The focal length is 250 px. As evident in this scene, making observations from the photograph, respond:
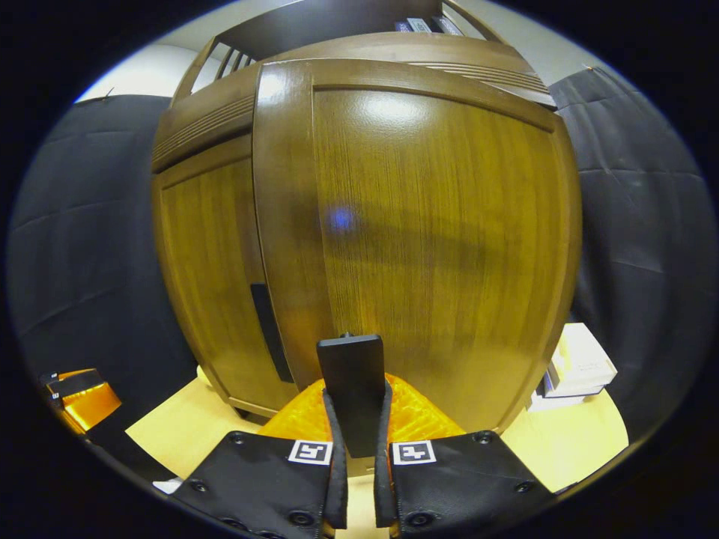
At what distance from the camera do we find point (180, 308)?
0.17 m

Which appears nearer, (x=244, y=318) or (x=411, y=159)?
(x=411, y=159)

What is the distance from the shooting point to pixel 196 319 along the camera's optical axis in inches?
6.69

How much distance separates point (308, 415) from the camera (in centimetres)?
8.4

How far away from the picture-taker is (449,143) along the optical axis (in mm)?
97

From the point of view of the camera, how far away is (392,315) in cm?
13.0

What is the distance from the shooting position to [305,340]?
140 mm

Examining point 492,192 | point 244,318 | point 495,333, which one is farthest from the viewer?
point 244,318

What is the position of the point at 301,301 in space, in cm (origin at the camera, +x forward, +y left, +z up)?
(13.4, 3.4, -2.1)

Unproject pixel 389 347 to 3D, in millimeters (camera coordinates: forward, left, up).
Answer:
(137, -18, -54)

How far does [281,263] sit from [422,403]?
11.0 cm

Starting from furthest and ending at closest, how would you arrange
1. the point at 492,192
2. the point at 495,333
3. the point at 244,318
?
the point at 244,318, the point at 495,333, the point at 492,192

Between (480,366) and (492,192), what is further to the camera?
(480,366)

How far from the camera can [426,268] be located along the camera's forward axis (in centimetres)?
11.9

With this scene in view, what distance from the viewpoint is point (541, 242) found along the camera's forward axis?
0.10m

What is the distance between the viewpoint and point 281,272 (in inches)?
5.13

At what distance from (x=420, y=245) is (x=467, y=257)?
0.03 m

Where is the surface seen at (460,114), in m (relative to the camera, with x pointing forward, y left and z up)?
(0.090, -0.051, 0.091)

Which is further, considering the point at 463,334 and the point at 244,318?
the point at 244,318

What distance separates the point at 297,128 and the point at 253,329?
153 millimetres

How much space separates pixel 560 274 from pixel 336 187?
0.460 feet

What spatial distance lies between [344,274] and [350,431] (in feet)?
0.32

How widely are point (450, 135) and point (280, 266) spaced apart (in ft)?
0.40
